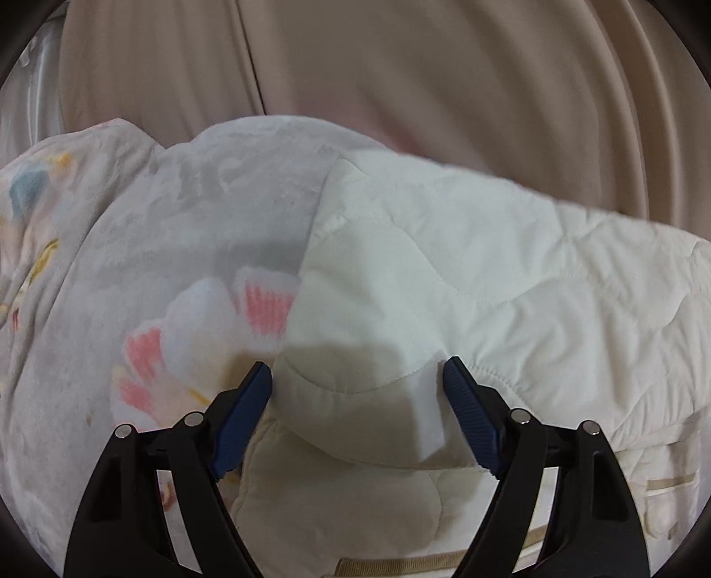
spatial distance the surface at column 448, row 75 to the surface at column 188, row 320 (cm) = 31
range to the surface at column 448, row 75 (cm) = 19
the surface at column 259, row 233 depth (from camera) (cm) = 21
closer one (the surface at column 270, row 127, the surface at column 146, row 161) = surface at column 270, row 127
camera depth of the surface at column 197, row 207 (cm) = 21
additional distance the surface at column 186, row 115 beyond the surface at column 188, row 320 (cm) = 10
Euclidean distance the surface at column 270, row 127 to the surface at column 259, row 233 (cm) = 13
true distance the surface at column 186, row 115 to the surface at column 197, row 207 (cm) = 20
